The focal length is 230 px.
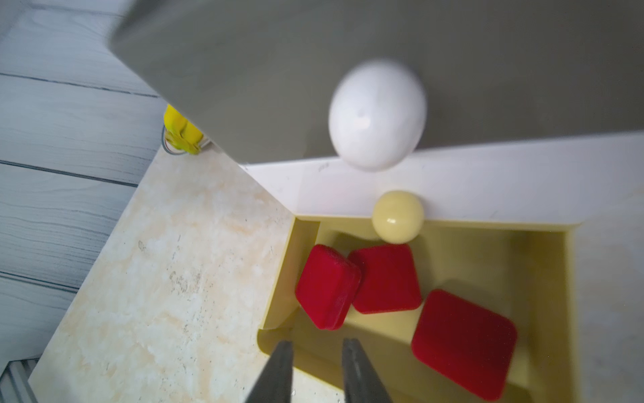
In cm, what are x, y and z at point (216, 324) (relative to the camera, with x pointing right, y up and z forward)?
(-12.7, -12.9, 28.3)

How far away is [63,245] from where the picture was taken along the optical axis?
43.7 centimetres

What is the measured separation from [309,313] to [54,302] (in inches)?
22.24

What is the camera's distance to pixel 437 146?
0.291 ft

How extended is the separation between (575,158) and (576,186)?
0.81 inches

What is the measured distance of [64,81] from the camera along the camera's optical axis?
0.418 meters

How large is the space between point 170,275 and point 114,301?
133mm

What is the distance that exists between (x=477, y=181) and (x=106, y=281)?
568 mm

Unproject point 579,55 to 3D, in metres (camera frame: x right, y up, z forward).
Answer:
(0.063, 0.036, 0.055)

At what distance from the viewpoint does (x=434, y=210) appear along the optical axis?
136 millimetres

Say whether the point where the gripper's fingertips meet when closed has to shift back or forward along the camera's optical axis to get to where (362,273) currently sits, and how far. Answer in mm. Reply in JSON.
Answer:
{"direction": "forward", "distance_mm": 105}

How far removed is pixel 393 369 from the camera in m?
0.189

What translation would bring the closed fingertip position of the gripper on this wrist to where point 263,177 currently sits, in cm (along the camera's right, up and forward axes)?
(-3.7, 7.3, 5.4)

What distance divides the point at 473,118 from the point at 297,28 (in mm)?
61

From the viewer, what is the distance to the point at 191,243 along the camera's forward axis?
13.94 inches

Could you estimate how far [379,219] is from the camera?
0.126 meters

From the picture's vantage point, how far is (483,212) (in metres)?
0.126

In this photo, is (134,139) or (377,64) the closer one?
(377,64)

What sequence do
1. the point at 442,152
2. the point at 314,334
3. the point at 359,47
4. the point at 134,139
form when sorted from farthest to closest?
the point at 134,139, the point at 314,334, the point at 442,152, the point at 359,47

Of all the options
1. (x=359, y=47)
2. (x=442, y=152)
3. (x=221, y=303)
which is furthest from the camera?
(x=221, y=303)

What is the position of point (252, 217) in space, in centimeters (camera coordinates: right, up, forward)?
(-9.3, -0.4, 32.1)

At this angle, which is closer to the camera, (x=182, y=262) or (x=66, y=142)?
(x=182, y=262)

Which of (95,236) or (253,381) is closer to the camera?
(253,381)

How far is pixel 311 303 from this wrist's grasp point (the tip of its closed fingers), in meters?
0.107

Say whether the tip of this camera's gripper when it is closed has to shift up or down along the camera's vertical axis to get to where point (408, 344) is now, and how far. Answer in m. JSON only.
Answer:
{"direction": "down", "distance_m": 0.052}

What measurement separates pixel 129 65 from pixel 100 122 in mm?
536

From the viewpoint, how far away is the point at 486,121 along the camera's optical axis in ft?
0.244
